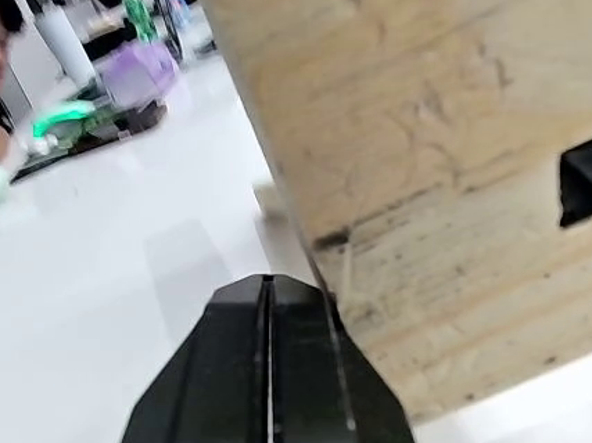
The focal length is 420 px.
**Question:** If I drew a straight line from pixel (368, 83) to pixel (467, 317), how long would it be? Answer in cm.
**Answer:** About 6 centimetres.

**Question:** If I drew a straight line from pixel (538, 241) to pixel (357, 310), how long would it be? Answer in cm.
**Answer:** About 4 centimetres.

**Question:** If I drew a straight line from pixel (381, 110) to pixel (523, 242), how long would it be? Answer in cm.
**Answer:** About 4 centimetres.

**Question:** i need the depth for pixel (538, 241)
Answer in cm.
**Answer:** About 9 centimetres.

**Question:** Along the viewing direction, how far away is pixel (523, 242)? Answer in cm.
**Answer:** About 9 centimetres.

**Question:** distance camera pixel (368, 83)
Answer in cm.
**Answer:** About 7 centimetres.

**Question:** What's the depth of pixel (381, 110) in this frame? Answer in cm.
**Answer:** About 7 centimetres.

**Question:** What's the range from the camera to pixel (357, 310)? Answer in cm.
**Answer:** About 8 centimetres.

